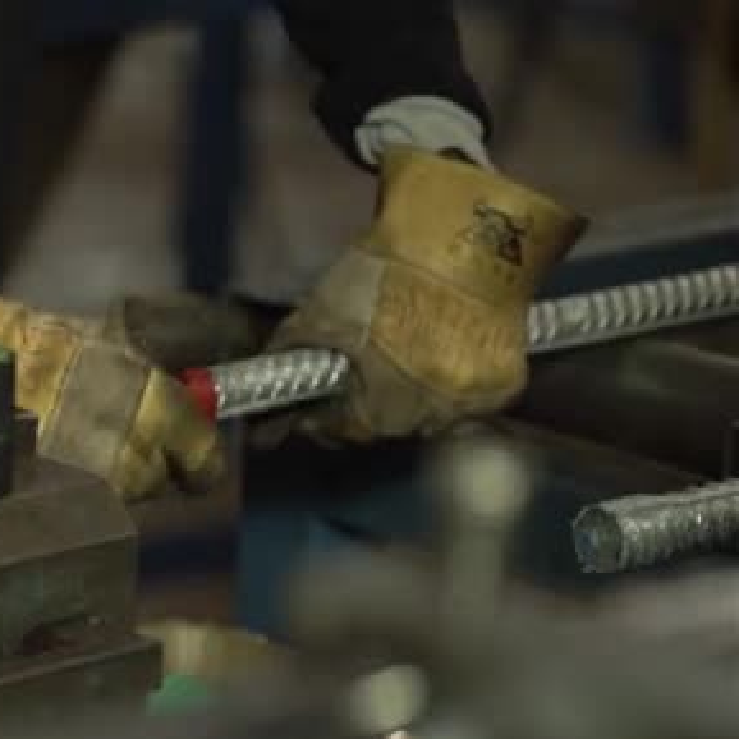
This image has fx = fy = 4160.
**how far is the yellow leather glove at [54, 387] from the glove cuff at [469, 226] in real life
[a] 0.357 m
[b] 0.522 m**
[a]

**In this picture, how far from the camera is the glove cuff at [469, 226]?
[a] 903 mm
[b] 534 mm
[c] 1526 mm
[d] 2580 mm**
[d]

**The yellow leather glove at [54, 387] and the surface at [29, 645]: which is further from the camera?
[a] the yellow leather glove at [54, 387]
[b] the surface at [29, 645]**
[a]

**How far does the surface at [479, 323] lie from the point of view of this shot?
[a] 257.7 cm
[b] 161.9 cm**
[a]

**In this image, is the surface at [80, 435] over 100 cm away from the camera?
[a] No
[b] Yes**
[b]

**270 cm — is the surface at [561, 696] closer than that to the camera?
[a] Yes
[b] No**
[a]

